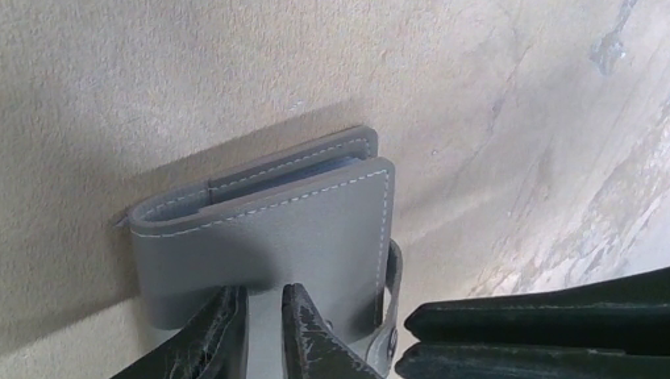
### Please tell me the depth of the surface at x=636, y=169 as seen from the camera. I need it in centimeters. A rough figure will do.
36 cm

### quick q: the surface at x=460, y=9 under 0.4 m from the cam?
yes

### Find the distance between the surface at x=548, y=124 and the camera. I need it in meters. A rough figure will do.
0.26 m

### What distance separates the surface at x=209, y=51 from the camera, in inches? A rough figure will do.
5 in

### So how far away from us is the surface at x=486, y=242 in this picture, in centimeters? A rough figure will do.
27 cm

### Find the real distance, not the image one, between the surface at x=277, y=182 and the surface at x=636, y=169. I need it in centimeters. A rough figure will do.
29 cm

